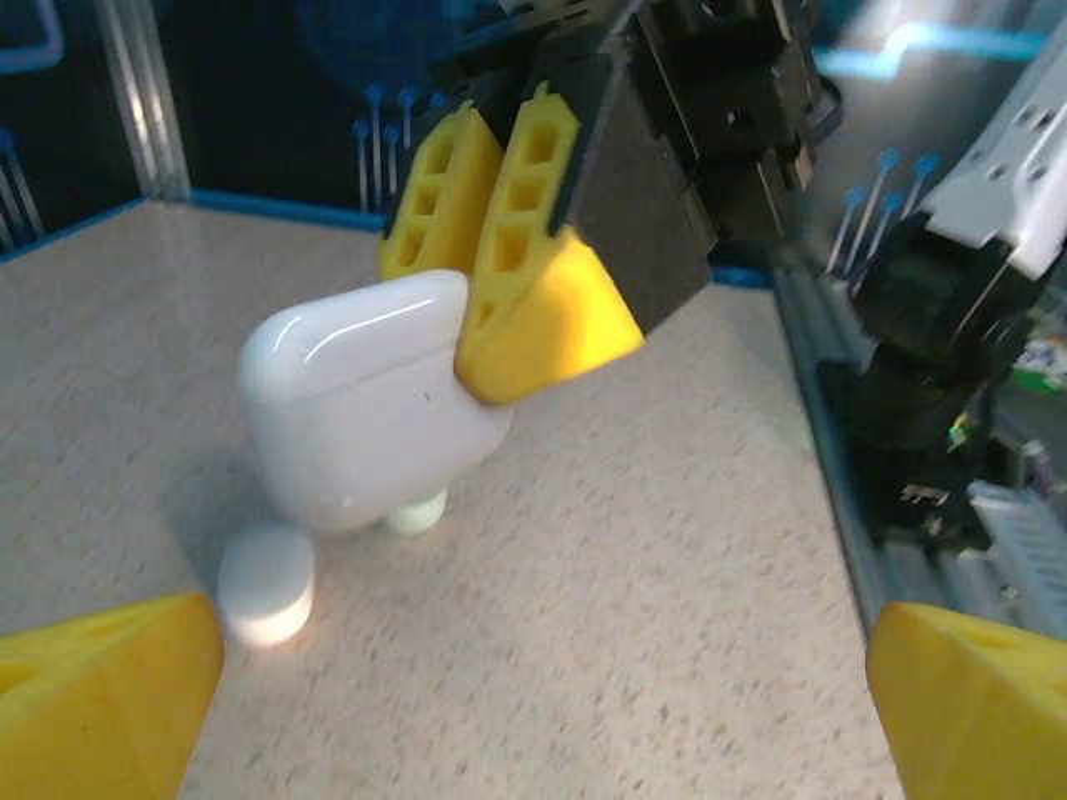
How wide is the charging case @ (364, 420) where the fingers would close on it?

About 3.9 cm.

